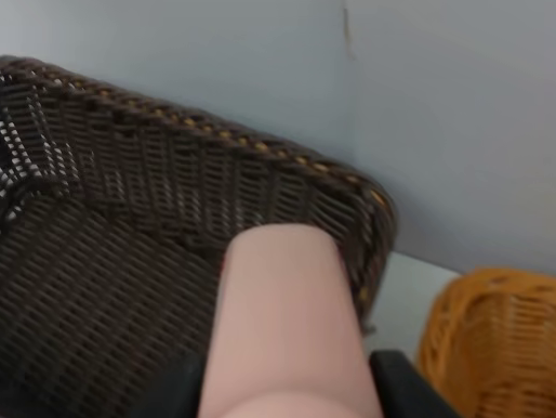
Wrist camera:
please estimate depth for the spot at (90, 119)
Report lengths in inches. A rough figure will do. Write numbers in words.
Sixteen inches
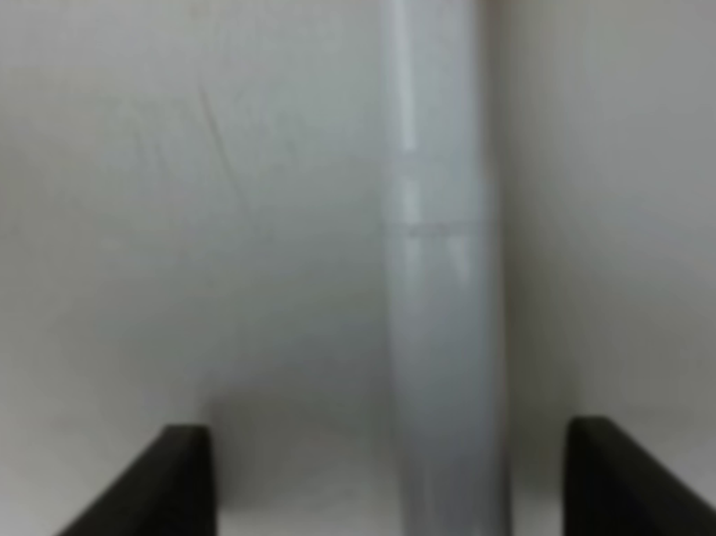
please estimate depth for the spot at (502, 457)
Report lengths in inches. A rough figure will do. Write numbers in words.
Five inches
